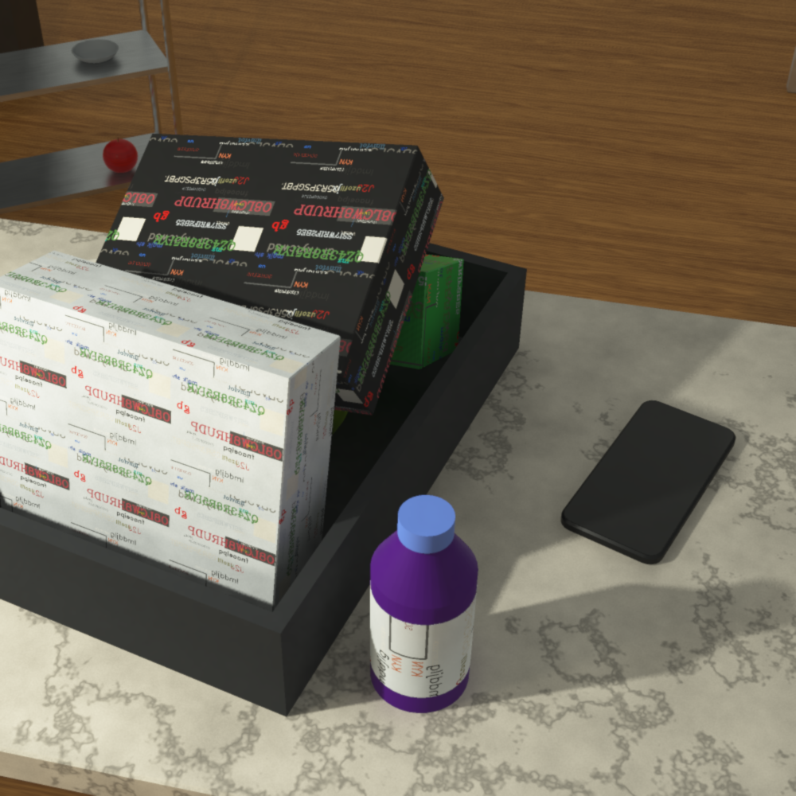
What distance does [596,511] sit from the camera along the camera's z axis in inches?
32.40

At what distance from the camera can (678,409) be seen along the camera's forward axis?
904 millimetres

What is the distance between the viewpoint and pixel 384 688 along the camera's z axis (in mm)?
709

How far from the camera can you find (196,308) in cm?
71.6

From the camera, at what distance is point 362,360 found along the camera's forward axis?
75.7 centimetres

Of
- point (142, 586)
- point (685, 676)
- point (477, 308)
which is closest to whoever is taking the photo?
point (142, 586)

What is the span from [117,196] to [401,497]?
5.887 feet

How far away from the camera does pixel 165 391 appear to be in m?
0.694

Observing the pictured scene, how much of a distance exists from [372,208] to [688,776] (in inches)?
15.20

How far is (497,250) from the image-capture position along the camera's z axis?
7.578 ft

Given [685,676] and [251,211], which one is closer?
[685,676]

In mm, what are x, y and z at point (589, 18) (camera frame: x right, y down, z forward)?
(484, -959, 3117)

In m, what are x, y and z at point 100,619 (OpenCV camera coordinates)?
(-0.176, 0.131, 0.730)

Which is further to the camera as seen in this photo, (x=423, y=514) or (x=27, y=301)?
(x=27, y=301)

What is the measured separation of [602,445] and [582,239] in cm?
150.8

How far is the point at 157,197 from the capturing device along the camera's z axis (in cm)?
84.6

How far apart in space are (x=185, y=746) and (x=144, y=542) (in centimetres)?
12.8
